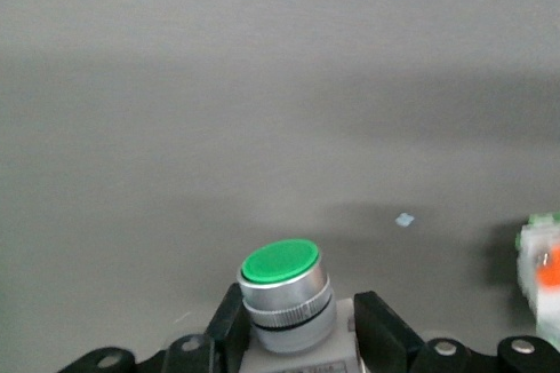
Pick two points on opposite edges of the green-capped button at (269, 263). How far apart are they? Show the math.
True span ≈ 2.3 cm
Edge pixels: (242, 273), (317, 248)
Span in pixels = √((317 − 242)² + (273 − 248)²) = 79 px
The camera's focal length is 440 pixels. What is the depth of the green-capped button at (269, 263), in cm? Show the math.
Depth = focal length × true span ÷ span in pixels = 440 × 2.3 ÷ 79 = 12.8 cm
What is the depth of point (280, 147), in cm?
19.5
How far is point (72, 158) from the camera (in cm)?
20.6
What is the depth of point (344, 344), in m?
0.130
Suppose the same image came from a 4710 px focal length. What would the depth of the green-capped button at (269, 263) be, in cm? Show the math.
Depth = focal length × true span ÷ span in pixels = 4710 × 2.3 ÷ 79 = 137.1 cm
